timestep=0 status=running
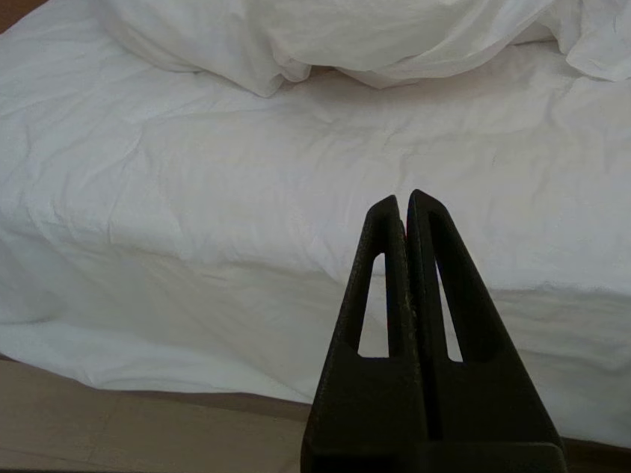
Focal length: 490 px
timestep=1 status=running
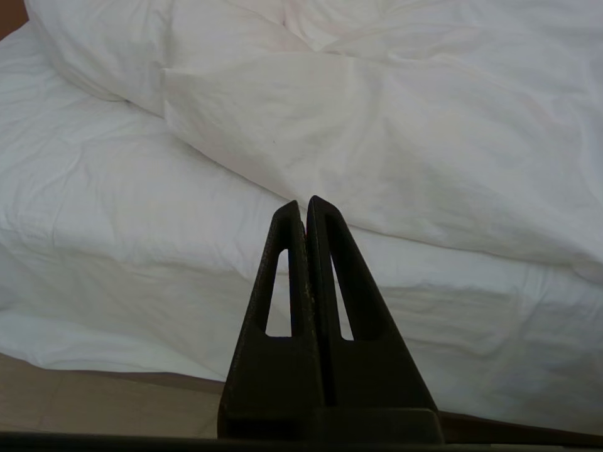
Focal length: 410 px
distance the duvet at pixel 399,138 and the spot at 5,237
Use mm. 472 mm
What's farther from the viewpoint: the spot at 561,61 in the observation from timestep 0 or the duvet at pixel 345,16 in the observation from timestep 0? The spot at 561,61 in the observation from timestep 0, by depth.
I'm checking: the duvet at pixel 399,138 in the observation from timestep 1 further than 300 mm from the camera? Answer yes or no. yes
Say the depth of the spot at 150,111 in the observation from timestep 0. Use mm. That's 588 mm.
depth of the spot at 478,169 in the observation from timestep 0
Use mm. It's about 475 mm away.
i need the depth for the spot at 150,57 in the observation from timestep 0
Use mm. Depth: 630 mm.
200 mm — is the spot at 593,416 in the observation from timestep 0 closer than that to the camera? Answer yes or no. no
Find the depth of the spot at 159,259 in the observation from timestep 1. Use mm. 454 mm, roughly.
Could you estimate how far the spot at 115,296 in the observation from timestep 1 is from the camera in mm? Close to 503 mm.
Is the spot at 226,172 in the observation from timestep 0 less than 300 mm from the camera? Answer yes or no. no
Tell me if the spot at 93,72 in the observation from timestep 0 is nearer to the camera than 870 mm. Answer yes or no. yes
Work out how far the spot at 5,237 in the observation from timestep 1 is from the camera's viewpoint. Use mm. Looks like 473 mm.
